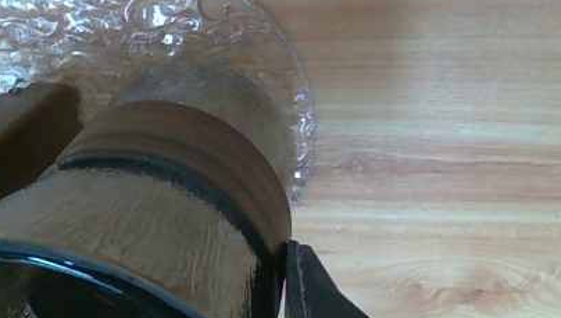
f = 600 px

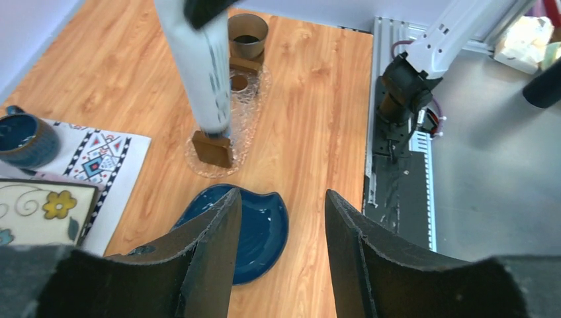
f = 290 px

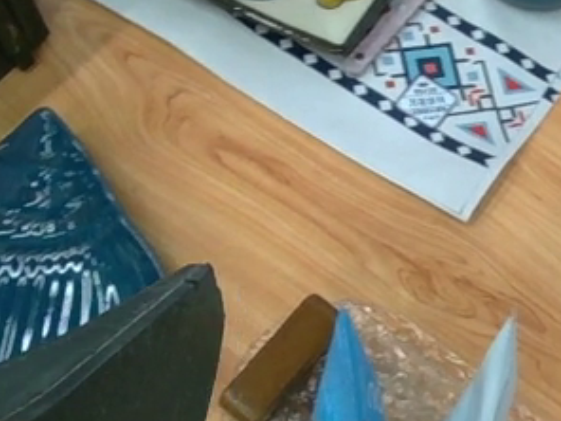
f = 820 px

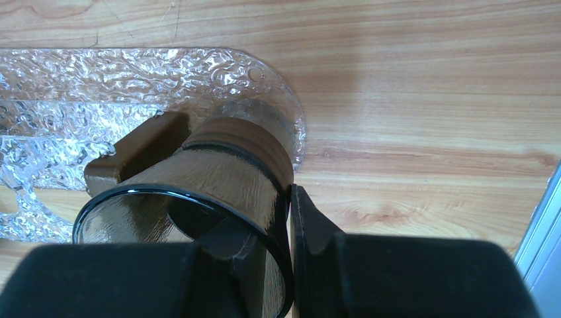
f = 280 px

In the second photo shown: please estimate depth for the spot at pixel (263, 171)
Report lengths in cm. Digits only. 52.5
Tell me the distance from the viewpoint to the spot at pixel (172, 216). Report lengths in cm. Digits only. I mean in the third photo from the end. 47.4
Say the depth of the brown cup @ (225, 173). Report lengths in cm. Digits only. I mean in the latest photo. 10.3
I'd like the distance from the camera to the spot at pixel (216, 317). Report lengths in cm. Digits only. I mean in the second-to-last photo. 15.2
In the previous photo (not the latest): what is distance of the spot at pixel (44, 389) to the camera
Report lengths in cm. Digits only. 9.5
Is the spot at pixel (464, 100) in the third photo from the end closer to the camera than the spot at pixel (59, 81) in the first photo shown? no
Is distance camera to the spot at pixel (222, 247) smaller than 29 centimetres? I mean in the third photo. no
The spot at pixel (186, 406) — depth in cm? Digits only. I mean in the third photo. 13.3
